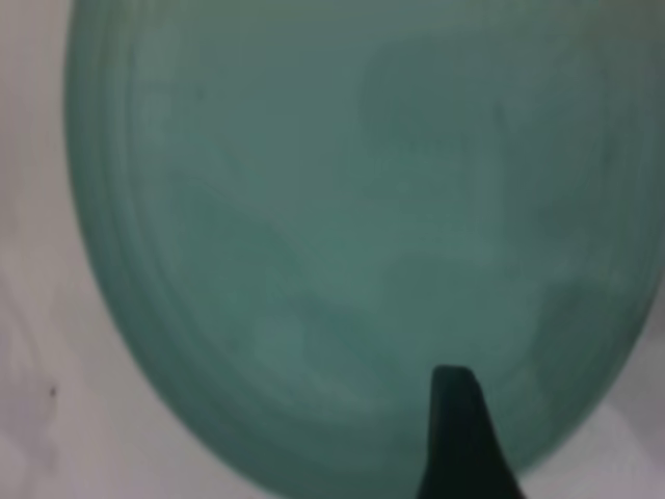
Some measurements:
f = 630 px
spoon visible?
no

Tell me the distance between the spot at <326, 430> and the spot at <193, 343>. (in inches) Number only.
2.6

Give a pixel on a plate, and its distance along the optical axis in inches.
<343, 229>, 7.8 inches

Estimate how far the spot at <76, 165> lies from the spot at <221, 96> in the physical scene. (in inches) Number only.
3.5

